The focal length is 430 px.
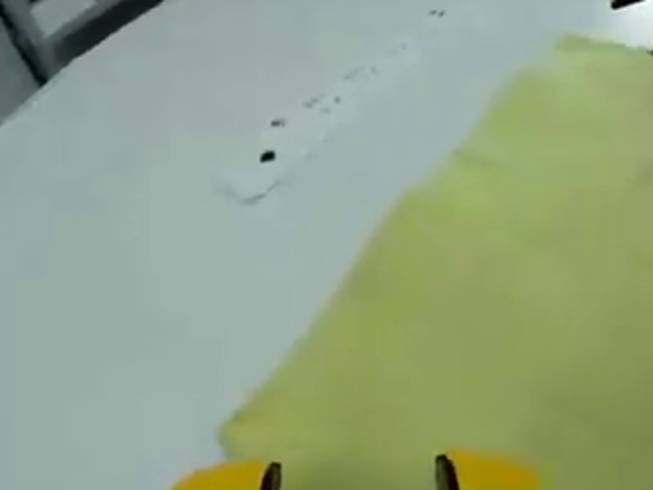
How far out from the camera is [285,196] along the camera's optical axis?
0.742 feet

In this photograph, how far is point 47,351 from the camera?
0.659 feet

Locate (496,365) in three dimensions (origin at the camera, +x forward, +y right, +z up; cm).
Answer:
(13.8, 6.0, -4.2)

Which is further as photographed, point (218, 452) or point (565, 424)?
point (218, 452)

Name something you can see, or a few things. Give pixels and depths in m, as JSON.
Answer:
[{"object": "white counter", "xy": [107, 307], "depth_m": 0.210}]

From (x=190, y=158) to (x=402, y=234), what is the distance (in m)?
0.163

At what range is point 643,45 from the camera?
258 millimetres

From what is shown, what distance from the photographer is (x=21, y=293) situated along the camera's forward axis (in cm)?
24.1

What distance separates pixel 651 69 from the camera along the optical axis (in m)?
0.227

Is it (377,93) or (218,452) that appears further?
(377,93)

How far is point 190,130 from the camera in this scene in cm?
30.2

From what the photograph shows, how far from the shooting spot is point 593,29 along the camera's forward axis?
11.24 inches

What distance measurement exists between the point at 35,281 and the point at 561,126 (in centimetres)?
34.5

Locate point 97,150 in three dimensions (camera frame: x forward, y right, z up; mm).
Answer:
(333, -202, 85)

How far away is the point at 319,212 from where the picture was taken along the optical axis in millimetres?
213

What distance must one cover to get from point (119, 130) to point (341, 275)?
10.85 inches

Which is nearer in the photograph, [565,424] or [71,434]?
[565,424]

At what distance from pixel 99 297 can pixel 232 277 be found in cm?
8.6
